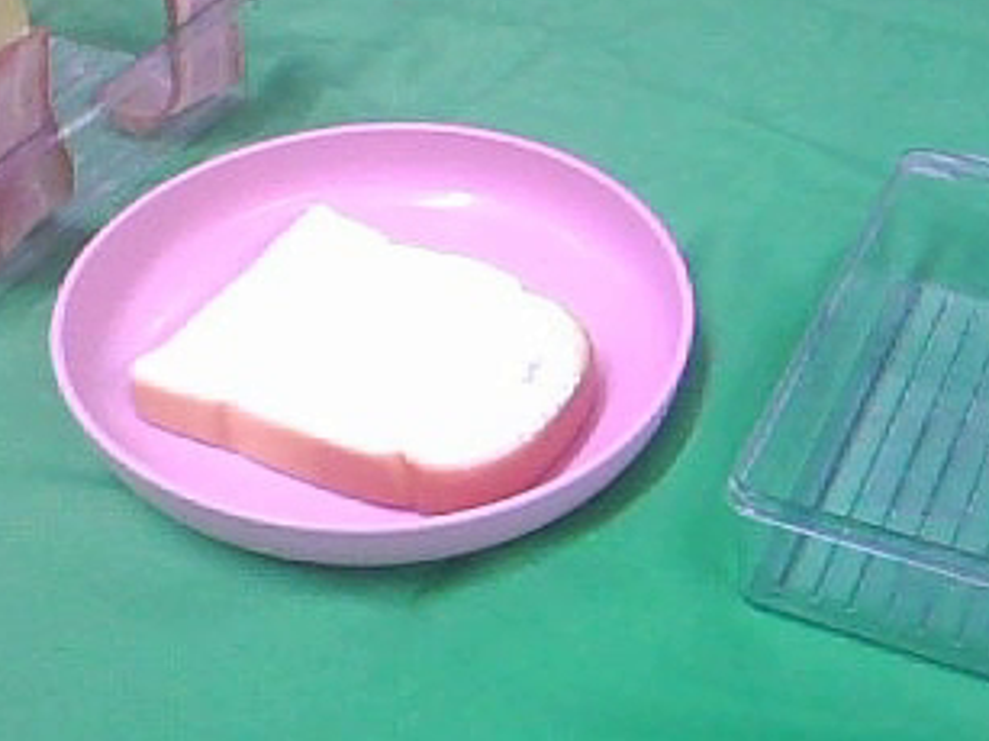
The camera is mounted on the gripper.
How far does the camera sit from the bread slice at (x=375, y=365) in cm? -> 50.3 centimeters
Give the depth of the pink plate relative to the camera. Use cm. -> 58.8 centimeters
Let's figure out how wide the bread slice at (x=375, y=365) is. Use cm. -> 12.9 centimeters
